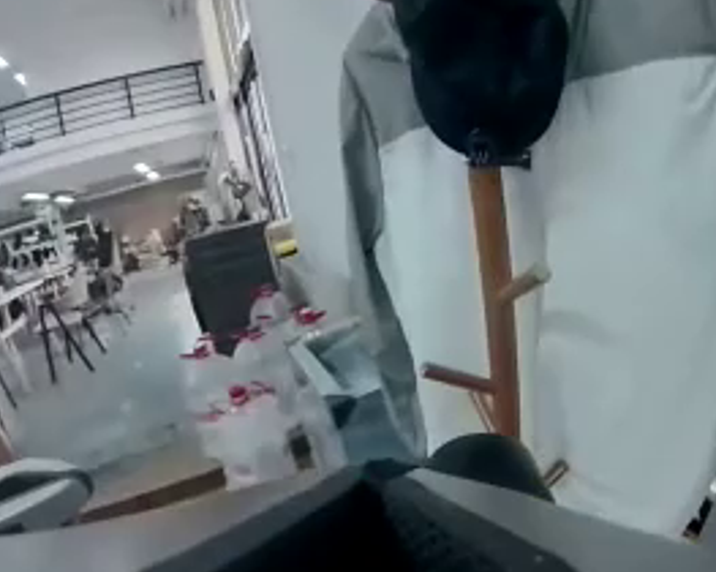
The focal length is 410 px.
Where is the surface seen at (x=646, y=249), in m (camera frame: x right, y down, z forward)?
(0.235, -0.028, 0.291)

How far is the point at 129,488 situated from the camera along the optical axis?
1675mm

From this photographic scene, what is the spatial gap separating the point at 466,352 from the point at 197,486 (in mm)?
1608

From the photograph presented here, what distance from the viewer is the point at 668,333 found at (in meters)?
0.297

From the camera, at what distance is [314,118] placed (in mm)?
2037

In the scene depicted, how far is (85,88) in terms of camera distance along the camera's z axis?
5.572m

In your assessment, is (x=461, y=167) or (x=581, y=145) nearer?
(x=581, y=145)

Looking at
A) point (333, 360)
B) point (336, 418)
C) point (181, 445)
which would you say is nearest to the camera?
point (336, 418)

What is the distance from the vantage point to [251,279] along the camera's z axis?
7.648 feet

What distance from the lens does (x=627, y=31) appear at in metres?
0.243

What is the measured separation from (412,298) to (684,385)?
0.320m

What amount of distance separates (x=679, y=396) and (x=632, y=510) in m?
0.181

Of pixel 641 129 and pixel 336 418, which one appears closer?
pixel 641 129

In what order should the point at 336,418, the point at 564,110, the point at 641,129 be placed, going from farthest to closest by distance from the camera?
the point at 336,418
the point at 564,110
the point at 641,129

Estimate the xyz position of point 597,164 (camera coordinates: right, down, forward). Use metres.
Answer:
(0.202, -0.101, 0.308)

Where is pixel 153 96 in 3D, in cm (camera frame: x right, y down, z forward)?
(-340.9, -310.8, 604.9)

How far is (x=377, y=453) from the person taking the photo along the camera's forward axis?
962 mm

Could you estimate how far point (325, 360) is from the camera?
1332 mm

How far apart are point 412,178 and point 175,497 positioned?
1734 mm

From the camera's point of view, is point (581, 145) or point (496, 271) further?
point (496, 271)

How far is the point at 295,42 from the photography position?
1.982 m

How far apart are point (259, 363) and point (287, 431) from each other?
35.0cm

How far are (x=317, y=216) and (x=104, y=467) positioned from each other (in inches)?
72.47
